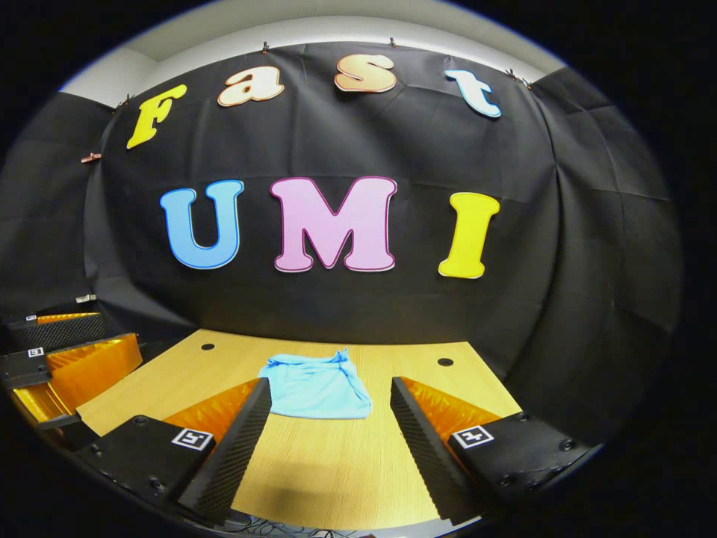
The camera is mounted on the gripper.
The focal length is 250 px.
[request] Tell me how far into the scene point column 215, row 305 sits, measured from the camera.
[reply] Approx. 777 millimetres.
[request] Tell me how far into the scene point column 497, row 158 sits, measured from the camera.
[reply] Approx. 616 millimetres.
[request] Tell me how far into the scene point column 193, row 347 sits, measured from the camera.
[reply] Approx. 695 millimetres.
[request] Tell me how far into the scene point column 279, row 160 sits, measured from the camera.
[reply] Approx. 623 millimetres.
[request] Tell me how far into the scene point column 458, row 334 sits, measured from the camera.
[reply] Approx. 813 millimetres.
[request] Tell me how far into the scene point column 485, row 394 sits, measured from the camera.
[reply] Approx. 501 millimetres.
